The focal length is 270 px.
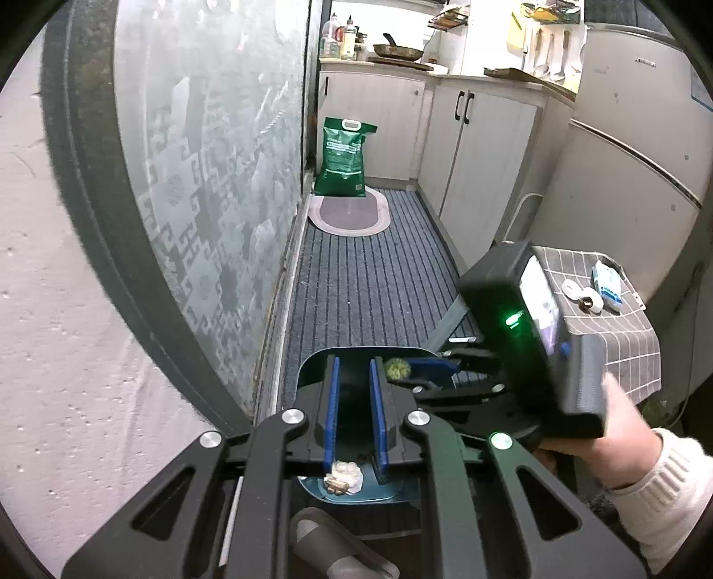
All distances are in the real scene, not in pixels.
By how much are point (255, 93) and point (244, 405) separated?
0.52 metres

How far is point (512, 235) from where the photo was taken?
69.0 cm

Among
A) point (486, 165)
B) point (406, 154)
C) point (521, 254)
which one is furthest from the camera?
point (406, 154)

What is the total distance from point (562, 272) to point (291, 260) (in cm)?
70.3

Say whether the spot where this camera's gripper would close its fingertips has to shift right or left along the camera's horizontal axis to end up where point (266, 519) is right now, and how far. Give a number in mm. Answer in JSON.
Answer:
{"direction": "left", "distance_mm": 18}

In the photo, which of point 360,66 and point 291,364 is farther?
point 360,66

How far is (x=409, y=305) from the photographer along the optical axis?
0.86 m

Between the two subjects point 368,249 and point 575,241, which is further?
point 368,249

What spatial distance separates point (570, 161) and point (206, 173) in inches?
28.62

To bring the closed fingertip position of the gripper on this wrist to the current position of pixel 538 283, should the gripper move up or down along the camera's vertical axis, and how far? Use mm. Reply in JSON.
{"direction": "up", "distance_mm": 41}

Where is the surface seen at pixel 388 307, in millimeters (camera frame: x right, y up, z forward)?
(110, -38, 854)

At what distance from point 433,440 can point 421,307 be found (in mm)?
821

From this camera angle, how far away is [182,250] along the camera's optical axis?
8.58 inches

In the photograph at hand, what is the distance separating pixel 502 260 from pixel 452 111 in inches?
46.49

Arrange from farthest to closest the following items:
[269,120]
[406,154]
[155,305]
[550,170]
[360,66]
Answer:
[406,154] → [360,66] → [550,170] → [269,120] → [155,305]

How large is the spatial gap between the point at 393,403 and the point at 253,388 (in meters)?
0.46

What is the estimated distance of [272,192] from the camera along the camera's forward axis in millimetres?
557

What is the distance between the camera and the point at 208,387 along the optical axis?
25.8 centimetres

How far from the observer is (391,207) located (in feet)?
4.44

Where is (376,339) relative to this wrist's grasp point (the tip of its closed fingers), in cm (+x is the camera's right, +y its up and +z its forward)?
(6.5, -9.0, 63.2)

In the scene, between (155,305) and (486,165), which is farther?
(486,165)

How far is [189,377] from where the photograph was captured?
209mm

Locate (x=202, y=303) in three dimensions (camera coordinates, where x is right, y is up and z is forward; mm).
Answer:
(-166, -9, 268)

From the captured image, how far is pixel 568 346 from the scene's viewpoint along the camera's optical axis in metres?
0.12

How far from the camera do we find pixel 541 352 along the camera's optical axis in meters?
0.10

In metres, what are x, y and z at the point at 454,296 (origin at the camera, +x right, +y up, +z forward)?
(0.352, -0.006, 0.914)

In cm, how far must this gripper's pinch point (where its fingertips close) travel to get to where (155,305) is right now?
15.4
